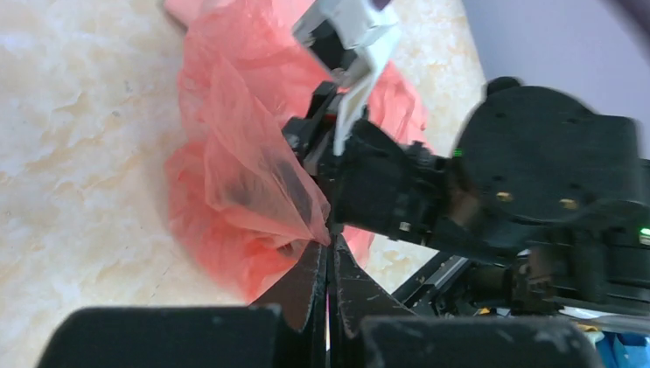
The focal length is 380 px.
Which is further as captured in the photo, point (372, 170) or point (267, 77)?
point (267, 77)

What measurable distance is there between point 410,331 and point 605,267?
20.4 cm

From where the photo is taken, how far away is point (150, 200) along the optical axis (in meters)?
0.314

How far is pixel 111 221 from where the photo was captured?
0.963 feet

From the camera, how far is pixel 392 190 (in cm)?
21.0

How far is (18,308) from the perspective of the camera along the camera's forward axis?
0.253 m

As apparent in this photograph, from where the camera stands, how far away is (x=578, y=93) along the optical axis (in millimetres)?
659

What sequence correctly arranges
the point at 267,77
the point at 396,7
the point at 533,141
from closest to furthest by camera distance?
the point at 533,141
the point at 267,77
the point at 396,7

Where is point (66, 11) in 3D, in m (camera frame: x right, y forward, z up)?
(-0.199, 0.293, 0.133)

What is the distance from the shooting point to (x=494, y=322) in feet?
0.106

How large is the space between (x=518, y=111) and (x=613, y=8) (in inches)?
24.92

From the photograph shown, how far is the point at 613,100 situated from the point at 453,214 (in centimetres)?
64.4

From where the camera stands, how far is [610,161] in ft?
0.440

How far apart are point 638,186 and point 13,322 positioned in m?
0.353

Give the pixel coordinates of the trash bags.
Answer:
(241, 156)

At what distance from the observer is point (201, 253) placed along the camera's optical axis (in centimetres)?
33.1

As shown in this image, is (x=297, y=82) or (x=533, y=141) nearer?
(x=533, y=141)

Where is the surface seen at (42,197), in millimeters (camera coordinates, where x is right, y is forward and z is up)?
(-202, 268, -10)
